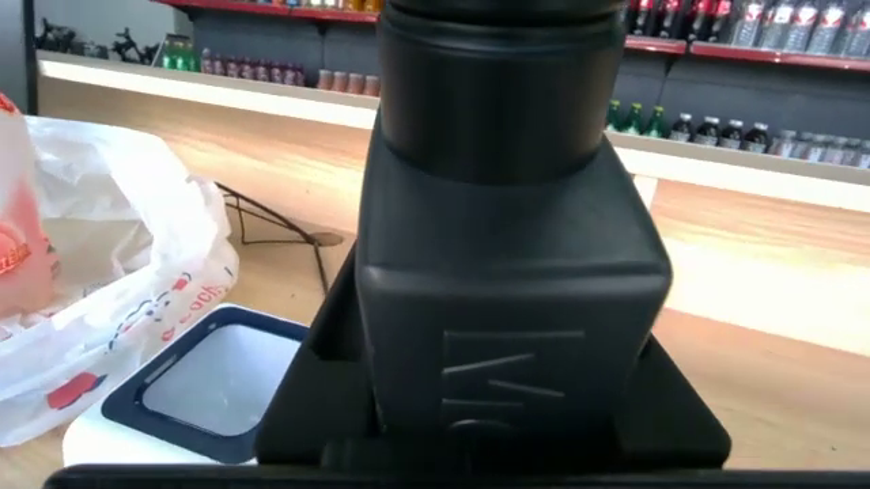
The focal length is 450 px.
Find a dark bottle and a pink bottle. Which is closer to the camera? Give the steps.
Dark bottle: at (756, 140), depth ≈ 141.4 cm
Pink bottle: at (29, 260), depth ≈ 35.0 cm
Depths: 35.0 < 141.4
Answer: pink bottle
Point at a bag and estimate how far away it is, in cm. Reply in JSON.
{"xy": [146, 280], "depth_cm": 30.4}
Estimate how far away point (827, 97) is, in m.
1.428
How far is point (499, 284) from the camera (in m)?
0.052
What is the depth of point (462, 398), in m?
0.064
